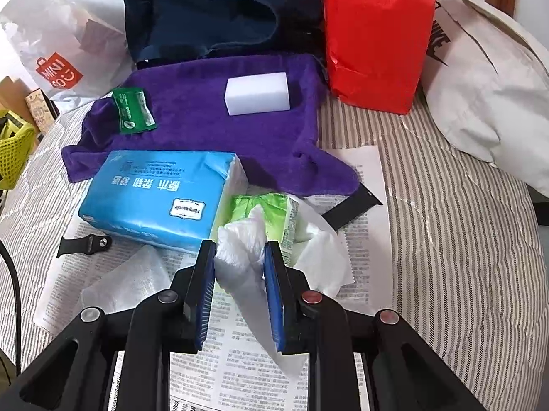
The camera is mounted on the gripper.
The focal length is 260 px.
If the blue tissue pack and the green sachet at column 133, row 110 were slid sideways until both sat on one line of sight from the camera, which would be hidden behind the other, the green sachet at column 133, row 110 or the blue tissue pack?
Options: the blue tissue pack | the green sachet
the green sachet
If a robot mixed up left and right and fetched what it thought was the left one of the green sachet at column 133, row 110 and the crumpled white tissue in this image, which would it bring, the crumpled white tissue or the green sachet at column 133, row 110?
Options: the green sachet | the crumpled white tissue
the crumpled white tissue
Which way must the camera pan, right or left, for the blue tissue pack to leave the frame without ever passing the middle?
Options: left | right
right
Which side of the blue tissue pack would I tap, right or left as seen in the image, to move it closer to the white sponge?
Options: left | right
left
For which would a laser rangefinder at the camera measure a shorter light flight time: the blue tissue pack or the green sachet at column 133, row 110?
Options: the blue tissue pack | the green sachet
the blue tissue pack
